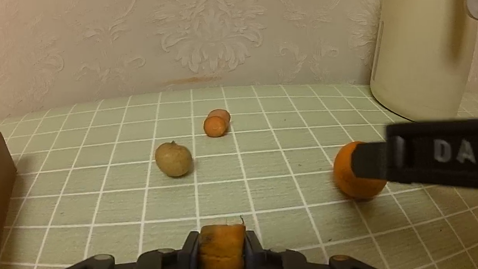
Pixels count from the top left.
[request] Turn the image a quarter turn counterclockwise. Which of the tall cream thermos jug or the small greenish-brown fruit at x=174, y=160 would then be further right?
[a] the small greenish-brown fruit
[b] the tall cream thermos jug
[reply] [a]
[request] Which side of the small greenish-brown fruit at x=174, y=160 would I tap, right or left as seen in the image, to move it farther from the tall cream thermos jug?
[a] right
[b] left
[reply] [a]
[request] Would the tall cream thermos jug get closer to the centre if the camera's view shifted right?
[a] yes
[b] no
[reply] [a]
